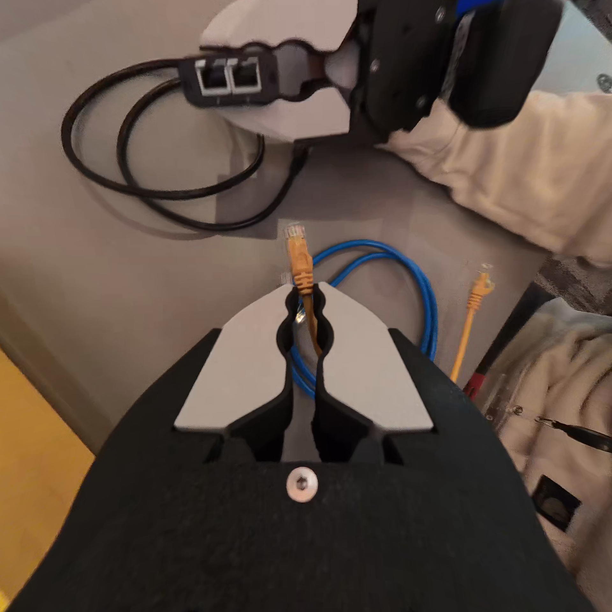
Prompt: i need the depth for the spot at <12, 167>
Response: 20.4 centimetres.

Prompt: Is the gap between the camera and the spot at <244, 45> smaller than 30 centimetres? Yes or no?
Response: Yes.

Prompt: In this image, is the spot at <277, 228> over 15 centimetres away from the camera? Yes or no?
Response: Yes.

Prompt: Is the spot at <610, 422> more than 60 centimetres from where the picture was taken? Yes or no?
Response: No.

